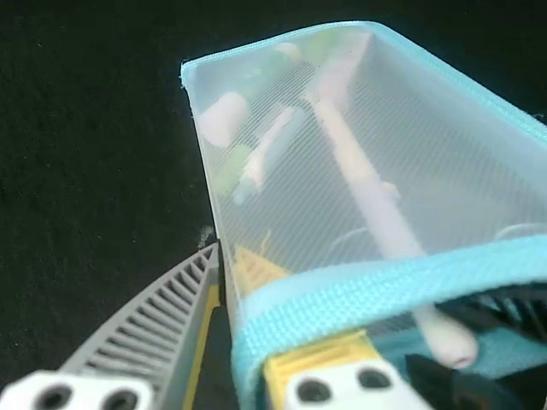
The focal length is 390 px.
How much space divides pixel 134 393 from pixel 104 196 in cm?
22.0

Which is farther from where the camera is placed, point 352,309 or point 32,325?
point 32,325

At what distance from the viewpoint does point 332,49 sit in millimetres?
232

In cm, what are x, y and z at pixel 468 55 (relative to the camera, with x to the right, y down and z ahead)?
(13.4, -9.5, 25.6)

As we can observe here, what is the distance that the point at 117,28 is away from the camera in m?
0.265

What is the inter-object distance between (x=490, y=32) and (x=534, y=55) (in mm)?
32

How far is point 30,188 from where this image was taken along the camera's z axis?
10.46 inches

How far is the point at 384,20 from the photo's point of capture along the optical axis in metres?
0.262

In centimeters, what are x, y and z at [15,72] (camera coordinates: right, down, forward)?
(-17.3, -8.9, 27.1)

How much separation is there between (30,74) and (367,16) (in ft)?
0.766

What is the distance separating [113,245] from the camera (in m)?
0.260

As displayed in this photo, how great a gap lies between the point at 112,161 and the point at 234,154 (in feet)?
0.308

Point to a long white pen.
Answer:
(367, 197)

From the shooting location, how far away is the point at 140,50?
264mm

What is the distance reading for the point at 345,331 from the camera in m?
0.075

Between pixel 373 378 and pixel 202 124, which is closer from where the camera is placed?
pixel 373 378

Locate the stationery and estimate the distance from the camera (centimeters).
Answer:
(249, 154), 22.2 centimeters

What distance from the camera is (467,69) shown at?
10.06 inches
